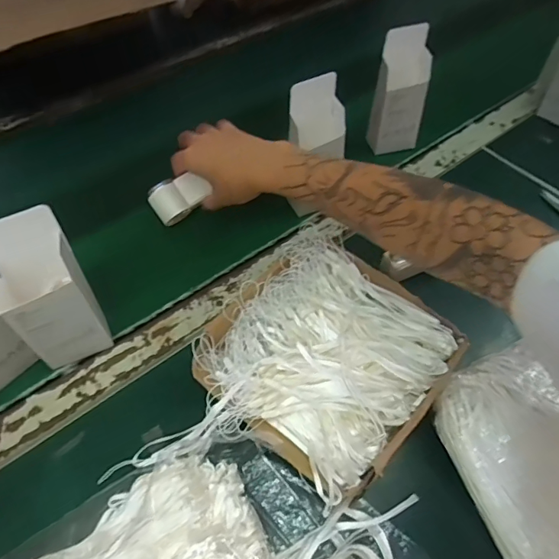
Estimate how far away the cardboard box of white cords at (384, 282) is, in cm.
43.6
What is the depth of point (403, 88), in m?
0.58
